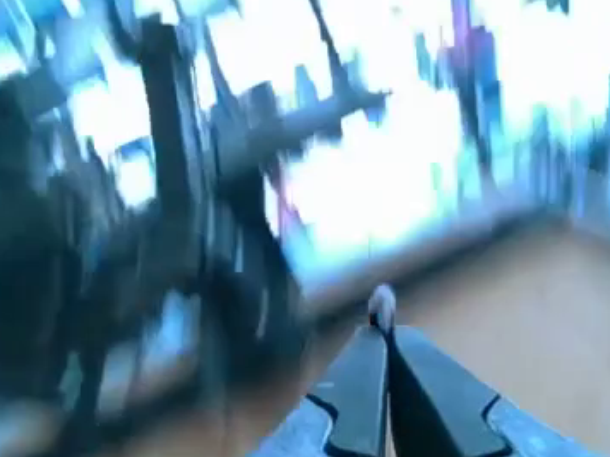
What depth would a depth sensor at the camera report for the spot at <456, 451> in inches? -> 2.4 inches
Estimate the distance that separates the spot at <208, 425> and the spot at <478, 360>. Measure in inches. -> 10.5 inches
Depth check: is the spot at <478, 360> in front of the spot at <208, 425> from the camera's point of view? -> yep
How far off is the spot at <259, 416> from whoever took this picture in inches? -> 20.3 inches
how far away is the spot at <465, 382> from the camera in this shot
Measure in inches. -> 3.0 inches
